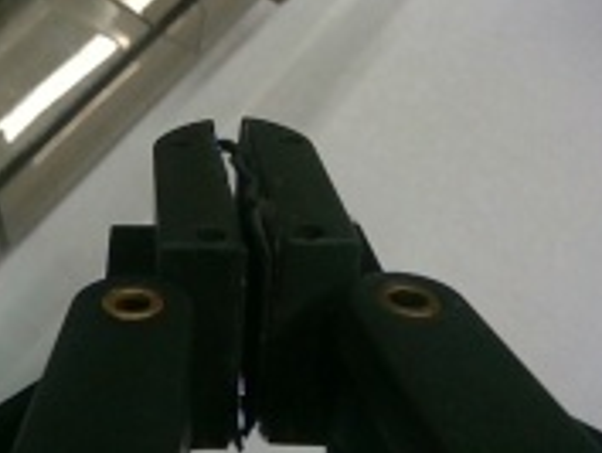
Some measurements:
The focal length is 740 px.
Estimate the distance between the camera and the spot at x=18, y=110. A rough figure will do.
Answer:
21 centimeters
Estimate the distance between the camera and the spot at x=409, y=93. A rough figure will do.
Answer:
24 centimeters
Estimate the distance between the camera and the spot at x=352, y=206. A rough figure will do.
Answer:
22 centimeters
